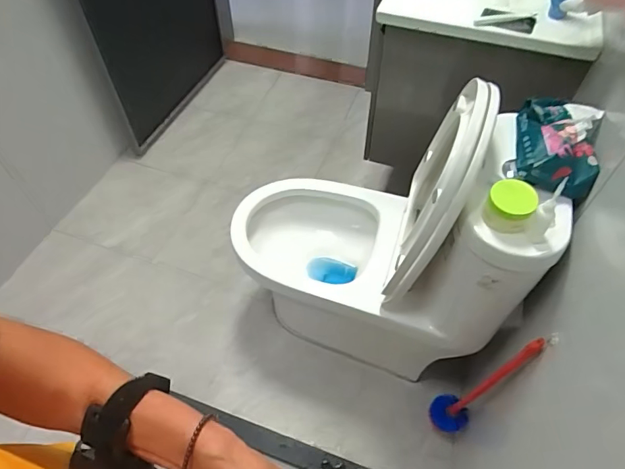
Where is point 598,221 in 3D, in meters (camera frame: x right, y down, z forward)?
(0.470, -0.021, 0.734)

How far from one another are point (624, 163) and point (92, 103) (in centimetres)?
164.0

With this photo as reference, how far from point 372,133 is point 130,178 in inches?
39.12

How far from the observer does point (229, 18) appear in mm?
2300

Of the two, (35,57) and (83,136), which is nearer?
(35,57)

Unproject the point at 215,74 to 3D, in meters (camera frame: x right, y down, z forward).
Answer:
(-0.468, -0.772, 2.158)

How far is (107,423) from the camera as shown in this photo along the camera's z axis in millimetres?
314

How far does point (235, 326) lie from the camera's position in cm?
144.3

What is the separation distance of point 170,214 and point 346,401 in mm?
926

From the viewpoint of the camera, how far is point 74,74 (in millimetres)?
1532

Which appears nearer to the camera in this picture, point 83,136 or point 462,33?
point 462,33

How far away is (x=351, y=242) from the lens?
4.220 ft

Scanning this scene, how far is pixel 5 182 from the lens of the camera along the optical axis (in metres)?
1.413

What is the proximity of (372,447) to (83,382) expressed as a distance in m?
1.079

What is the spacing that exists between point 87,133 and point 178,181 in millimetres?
379

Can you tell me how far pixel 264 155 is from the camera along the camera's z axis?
6.165ft

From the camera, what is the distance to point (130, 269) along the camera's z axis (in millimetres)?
1573

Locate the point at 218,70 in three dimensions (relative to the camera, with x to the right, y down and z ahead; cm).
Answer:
(-46.1, -80.5, 218.6)

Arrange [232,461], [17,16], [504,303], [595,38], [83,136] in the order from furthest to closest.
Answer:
1. [83,136]
2. [17,16]
3. [595,38]
4. [504,303]
5. [232,461]

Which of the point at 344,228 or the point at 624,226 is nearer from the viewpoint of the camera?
the point at 624,226

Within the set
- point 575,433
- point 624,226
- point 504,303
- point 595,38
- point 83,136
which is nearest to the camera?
point 624,226

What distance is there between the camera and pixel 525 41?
3.200 ft

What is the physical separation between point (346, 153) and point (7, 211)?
1.236 metres
